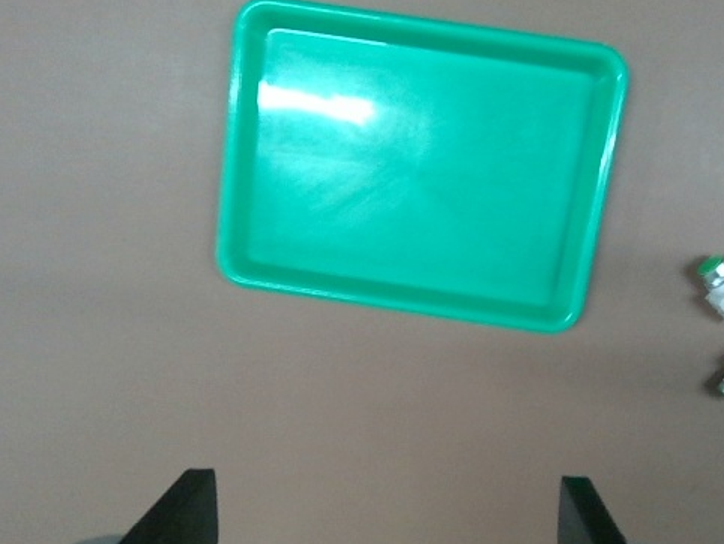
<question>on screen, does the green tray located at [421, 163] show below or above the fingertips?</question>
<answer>above</answer>
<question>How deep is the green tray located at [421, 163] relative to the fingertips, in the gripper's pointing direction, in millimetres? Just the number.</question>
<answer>378</answer>
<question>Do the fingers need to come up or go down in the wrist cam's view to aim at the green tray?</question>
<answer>up</answer>
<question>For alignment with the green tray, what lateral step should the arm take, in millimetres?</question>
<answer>6 right</answer>
